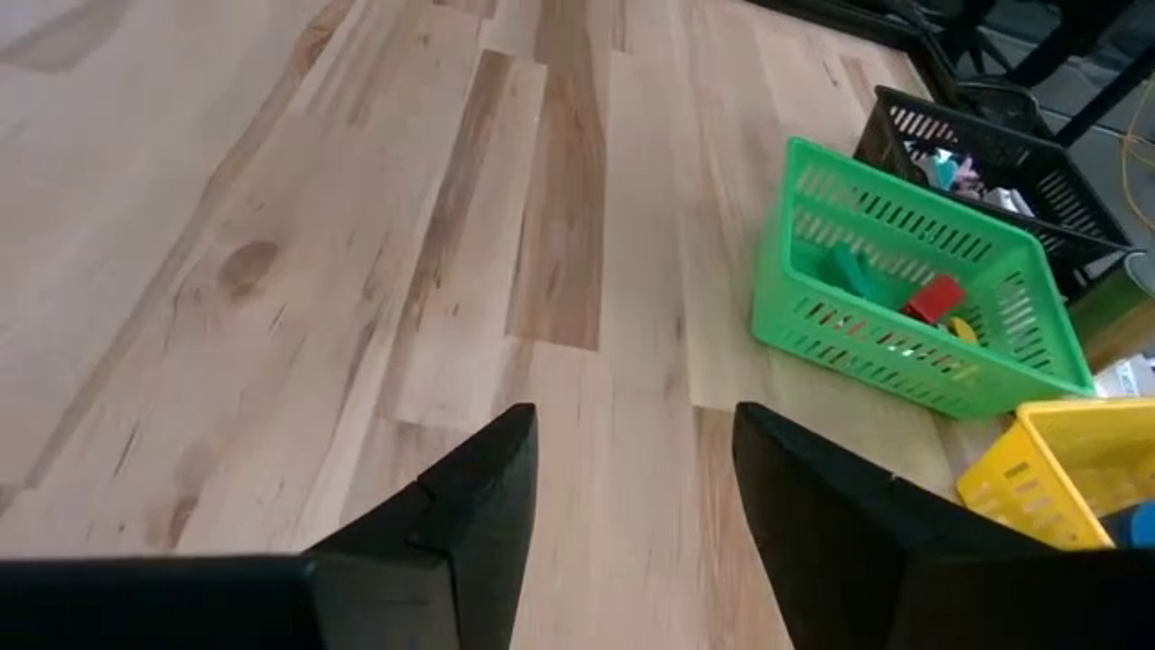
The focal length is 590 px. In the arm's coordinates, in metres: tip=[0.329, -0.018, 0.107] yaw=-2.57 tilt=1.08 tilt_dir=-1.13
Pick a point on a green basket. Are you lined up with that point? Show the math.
Green basket: at (921, 235)
Where the gripper would land if it went straight down: (536, 601)
Offset right in the image ≈ 0.205 m
Offset up in the image ≈ 0.204 m
Image right, in the arm's axes = (cos(yaw), sin(yaw)) = (cos(-2.57), sin(-2.57)) = (-0.841, -0.541)
Image up, in the arm's axes = (-sin(yaw), cos(yaw)) = (0.541, -0.841)
Move = offset right × image right + offset up × image up = 0.205 × (-0.841, -0.541) + 0.204 × (0.541, -0.841) = (-0.062, -0.282) m
Target = tip + move = (0.329, -0.018) + (-0.062, -0.282) = (0.267, -0.300) m
Length of the move = √((-0.062)² + (-0.282)²) = 0.289 m
Lined up (within 0.02 m)? 0.289 ≥ 0.02, so no
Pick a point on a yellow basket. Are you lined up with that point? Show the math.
Yellow basket: at (1101, 452)
Where the gripper would land if it went straight down: (536, 601)
Offset right in the image ≈ 0.281 m
Offset up in the image ≈ 0.087 m
Image right, in the arm's axes = (cos(yaw), sin(yaw)) = (cos(-2.57), sin(-2.57)) = (-0.841, -0.541)
Image up, in the arm's axes = (-sin(yaw), cos(yaw)) = (0.541, -0.841)
Move = offset right × image right + offset up × image up = 0.281 × (-0.841, -0.541) + 0.087 × (0.541, -0.841) = (-0.189, -0.225) m
Target = tip + move = (0.329, -0.018) + (-0.189, -0.225) = (0.140, -0.243) m
Length of the move = √((-0.189)² + (-0.225)²) = 0.294 m
Lined up (within 0.02 m)? 0.294 ≥ 0.02, so no
